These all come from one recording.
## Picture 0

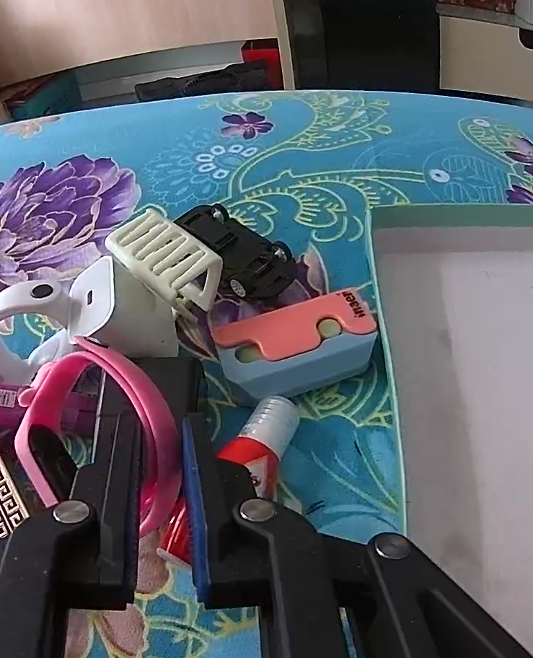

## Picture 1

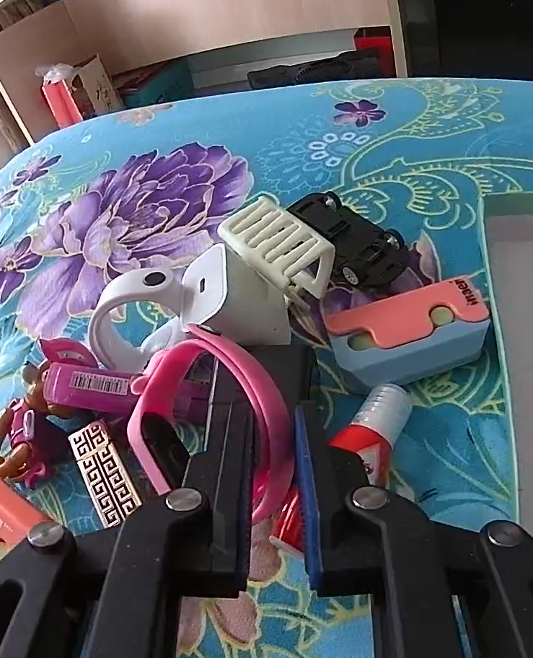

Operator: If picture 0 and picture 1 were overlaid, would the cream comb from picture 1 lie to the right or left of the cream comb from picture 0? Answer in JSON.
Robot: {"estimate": "right"}
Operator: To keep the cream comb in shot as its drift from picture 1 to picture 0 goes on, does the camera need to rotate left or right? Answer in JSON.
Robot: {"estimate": "left"}
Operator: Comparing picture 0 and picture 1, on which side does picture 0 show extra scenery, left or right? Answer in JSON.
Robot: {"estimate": "right"}
